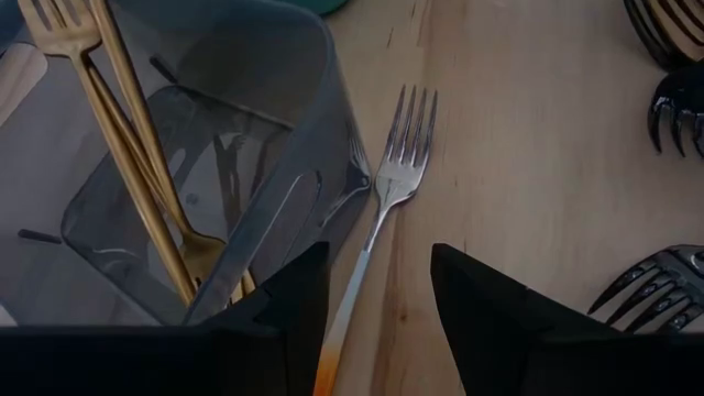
Q: Someone wants to drag the gold fork @ (67, 39) to the silver fork @ (407, 154). Do they drag it right or left in the picture?
Options: left | right
A: right
Q: Which horizontal direction in the frame should the gripper slide to get away from the dark fork @ (673, 267)?
Options: right | left
A: left
Q: For reaching the gold fork @ (67, 39), does the silver fork @ (407, 154) go up or down in the picture?
Options: up | down
A: up
Q: Relative to the photo, should the dark fork @ (673, 267) be pushed down or up so it arrives at the gold fork @ (67, 39)?
Options: down | up
A: up
